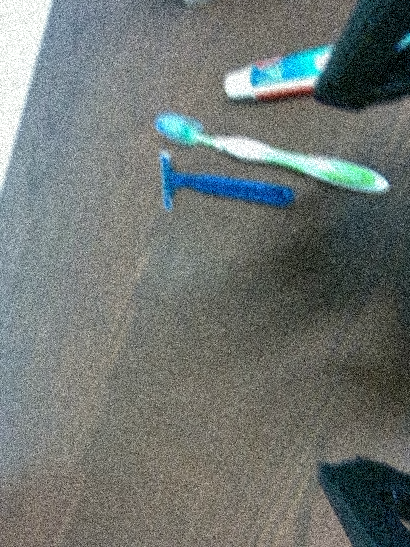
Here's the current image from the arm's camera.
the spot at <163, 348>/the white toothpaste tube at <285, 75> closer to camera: white toothpaste tube at <285, 75>
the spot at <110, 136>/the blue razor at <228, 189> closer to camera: blue razor at <228, 189>
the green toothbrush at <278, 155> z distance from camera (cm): 25
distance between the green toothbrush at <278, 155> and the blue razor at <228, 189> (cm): 4
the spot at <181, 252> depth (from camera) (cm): 29
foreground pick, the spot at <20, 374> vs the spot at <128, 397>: spot at <128, 397>
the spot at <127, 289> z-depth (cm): 32
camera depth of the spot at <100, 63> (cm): 41
